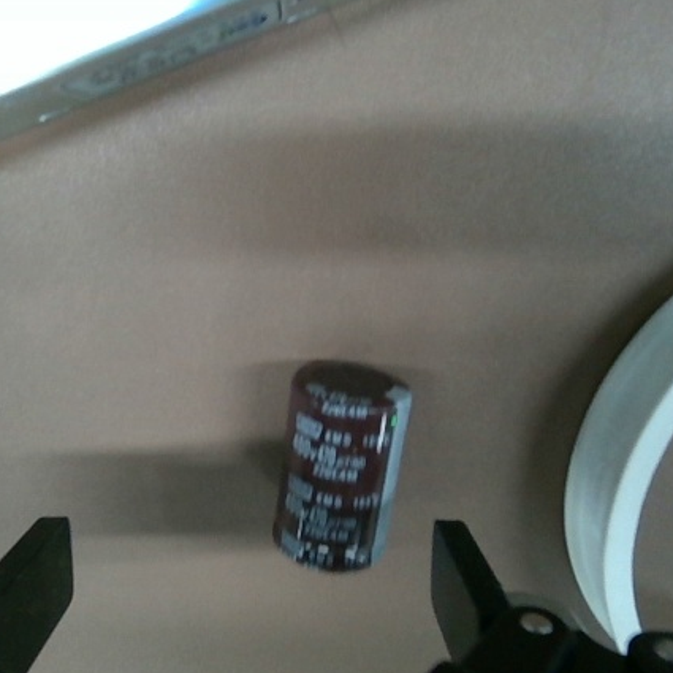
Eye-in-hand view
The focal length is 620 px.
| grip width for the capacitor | 2.7 cm. |
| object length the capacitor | 5.1 cm. |
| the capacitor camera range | 14.2 cm. |
